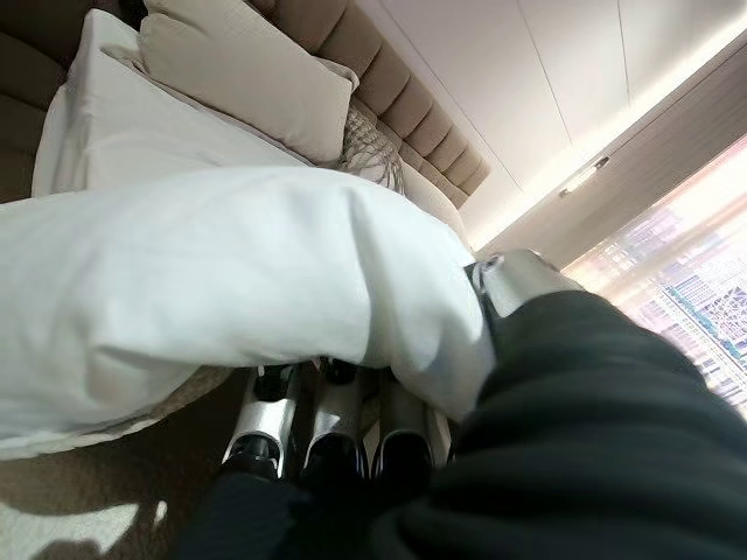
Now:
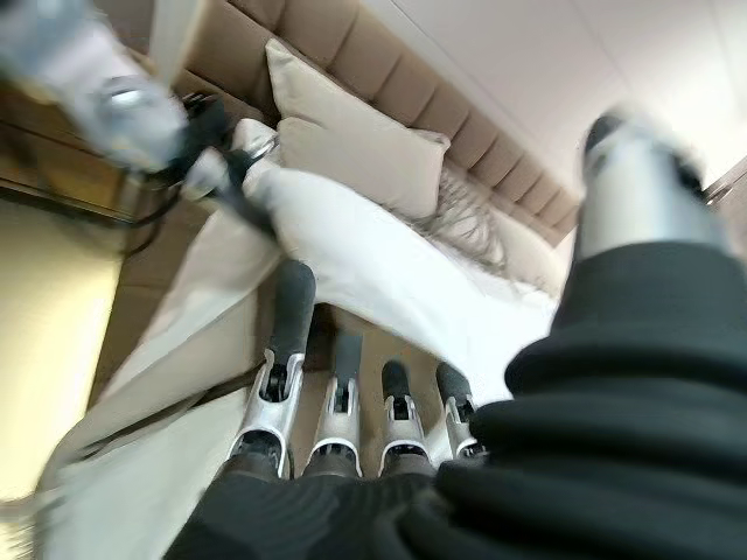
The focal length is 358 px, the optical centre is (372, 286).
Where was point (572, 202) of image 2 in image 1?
[477, 163]
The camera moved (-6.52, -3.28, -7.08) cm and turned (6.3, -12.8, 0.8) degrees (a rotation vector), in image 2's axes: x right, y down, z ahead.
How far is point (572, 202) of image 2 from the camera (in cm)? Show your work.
In image 1: (477, 163)
Lens distortion: small
With the camera's turn undone = (477, 163) rotated by (-6.3, 12.8, -0.8) degrees = (565, 194)
Disparity in y = 194 − 202 = -8 px, too small to triangulate
Estimated depth ≈ 200.4 cm
